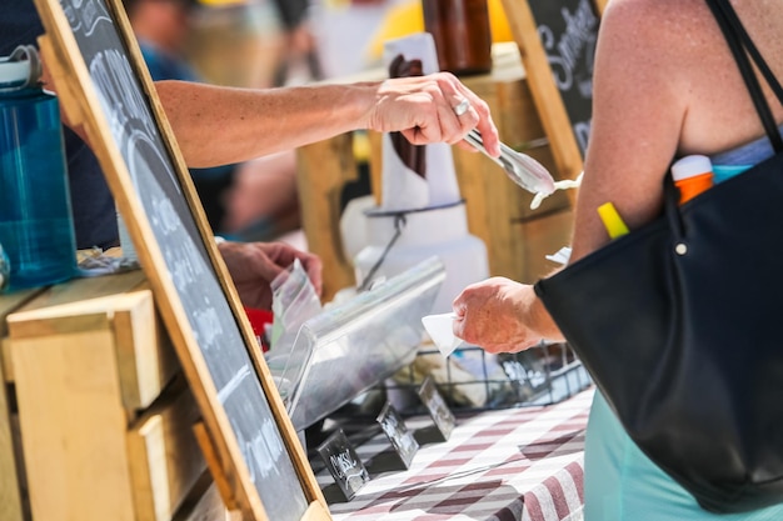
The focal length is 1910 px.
How far is the wooden plank at (141, 350) located from the clear plastic container at (358, 344)? (in feet) No need to be exact. Write numbers in words.
Answer:
two feet
Measured from the camera, is the wooden plank at (141, 350) farther than the small price tag at (344, 464)?
Answer:
no
How far back from the lens is the surface at (223, 444)? (in feet) No need to be exact. Write numbers in words.
Answer:
six feet
Quick one: depth of the metal tongs at (518, 166)? (in feet) No need to be exact. Write numbers in words.
Answer:
eight feet
So which is further, the surface at (46, 156) or the clear plastic container?
Answer:
the clear plastic container
Report the depth value at the surface at (674, 266). (in feet) No need to be exact. Write numbers in words.
Answer:
six feet
